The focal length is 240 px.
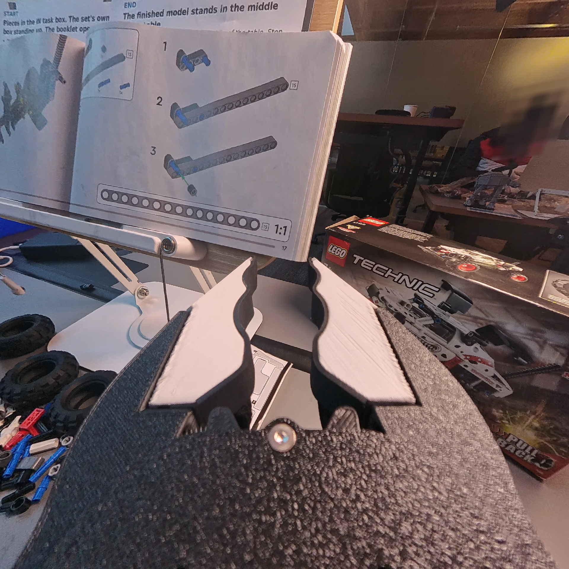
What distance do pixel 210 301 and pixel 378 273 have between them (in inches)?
7.82

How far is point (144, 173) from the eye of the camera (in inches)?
6.48

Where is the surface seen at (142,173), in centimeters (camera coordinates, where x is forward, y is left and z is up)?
(16.5, 9.8, 7.6)

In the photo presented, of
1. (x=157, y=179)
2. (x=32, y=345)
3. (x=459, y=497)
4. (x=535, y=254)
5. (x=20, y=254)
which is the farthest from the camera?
(x=535, y=254)

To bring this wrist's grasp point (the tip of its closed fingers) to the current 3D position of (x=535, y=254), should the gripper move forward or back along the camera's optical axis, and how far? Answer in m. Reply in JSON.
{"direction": "forward", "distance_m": 1.202}

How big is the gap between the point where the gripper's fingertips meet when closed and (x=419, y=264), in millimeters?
140

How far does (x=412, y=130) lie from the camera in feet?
4.057

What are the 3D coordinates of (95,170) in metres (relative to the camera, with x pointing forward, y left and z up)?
(0.173, 0.137, 0.082)

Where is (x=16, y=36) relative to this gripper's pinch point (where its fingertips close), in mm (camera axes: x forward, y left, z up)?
(49, 227, 195)

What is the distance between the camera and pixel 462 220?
1.482 m

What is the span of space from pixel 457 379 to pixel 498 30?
12.924 feet

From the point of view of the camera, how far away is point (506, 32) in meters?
2.376

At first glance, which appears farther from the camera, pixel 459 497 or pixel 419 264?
pixel 419 264

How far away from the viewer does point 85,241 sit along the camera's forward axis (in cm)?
26.5

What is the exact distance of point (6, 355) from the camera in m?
0.262

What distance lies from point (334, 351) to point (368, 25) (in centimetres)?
404.4

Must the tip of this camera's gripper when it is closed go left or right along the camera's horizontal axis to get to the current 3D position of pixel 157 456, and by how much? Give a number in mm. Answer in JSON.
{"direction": "left", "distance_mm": 26}

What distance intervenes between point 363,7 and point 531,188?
9.753 ft

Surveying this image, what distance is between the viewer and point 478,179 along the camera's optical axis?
1239mm

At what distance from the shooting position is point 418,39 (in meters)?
2.579

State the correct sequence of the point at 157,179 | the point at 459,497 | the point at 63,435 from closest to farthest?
the point at 459,497, the point at 157,179, the point at 63,435

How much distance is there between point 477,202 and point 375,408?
1.662m

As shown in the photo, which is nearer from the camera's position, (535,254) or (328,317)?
(328,317)

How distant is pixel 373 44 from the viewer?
105.06 inches

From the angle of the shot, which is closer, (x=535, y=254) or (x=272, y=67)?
(x=272, y=67)

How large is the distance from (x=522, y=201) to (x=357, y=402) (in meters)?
1.808

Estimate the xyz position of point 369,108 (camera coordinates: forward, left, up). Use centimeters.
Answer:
(288.7, -102.7, 213.4)
